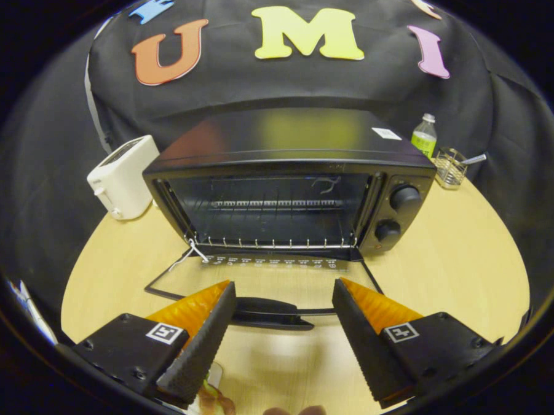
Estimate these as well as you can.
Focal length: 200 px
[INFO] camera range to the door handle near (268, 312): 8.6 inches
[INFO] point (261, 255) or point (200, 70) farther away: point (200, 70)
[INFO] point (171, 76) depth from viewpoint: 17.5 inches
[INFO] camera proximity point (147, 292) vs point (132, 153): point (147, 292)
